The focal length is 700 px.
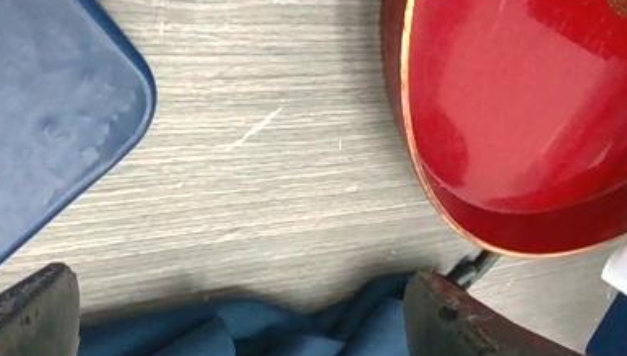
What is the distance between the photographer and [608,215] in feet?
1.274

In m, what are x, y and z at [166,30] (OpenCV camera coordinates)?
(-0.047, -0.047, 0.222)

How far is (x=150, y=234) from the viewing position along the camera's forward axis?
0.262 metres

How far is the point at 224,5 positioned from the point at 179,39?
1.9 centimetres

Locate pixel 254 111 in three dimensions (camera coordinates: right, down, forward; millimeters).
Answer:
(-22, -24, 256)

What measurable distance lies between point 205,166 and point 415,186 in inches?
4.24

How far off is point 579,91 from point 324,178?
13.7 centimetres

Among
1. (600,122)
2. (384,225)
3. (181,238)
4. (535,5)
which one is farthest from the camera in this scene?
(600,122)

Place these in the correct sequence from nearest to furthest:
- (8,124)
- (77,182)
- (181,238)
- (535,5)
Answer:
(8,124) < (77,182) < (181,238) < (535,5)

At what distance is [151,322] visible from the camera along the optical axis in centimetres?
27.2

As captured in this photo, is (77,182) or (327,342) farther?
(327,342)

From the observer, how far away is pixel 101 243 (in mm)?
252

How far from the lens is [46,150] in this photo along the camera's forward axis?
0.212 metres

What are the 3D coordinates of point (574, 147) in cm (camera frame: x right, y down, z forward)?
(13.0, -1.5, 36.5)

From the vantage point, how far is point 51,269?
0.133 m

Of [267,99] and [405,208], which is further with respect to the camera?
[405,208]

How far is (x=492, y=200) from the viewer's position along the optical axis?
352mm

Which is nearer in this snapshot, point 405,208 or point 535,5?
point 535,5

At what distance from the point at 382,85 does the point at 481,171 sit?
0.084m

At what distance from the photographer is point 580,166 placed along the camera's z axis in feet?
1.237

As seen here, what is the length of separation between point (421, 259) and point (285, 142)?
12.0 centimetres

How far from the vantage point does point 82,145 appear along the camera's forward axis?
217 millimetres

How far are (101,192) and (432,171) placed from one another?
0.482ft
